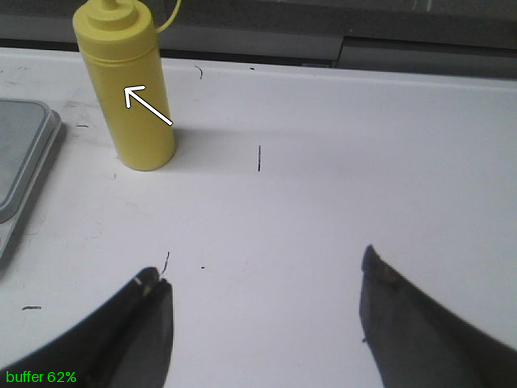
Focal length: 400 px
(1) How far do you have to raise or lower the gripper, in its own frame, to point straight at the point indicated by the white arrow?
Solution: I'd say 2.8 cm up.
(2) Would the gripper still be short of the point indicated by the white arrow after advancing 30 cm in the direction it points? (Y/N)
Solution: N
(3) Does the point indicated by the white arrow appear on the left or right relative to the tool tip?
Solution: Left, as far as I can tell.
